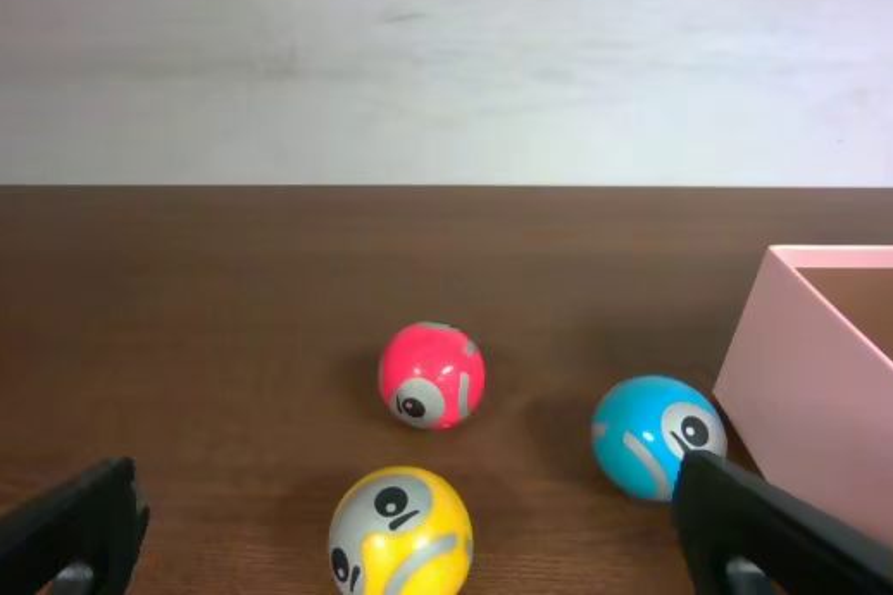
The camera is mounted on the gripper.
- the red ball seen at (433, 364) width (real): 56 mm
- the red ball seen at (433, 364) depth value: 291 mm
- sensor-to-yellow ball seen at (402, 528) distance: 203 mm
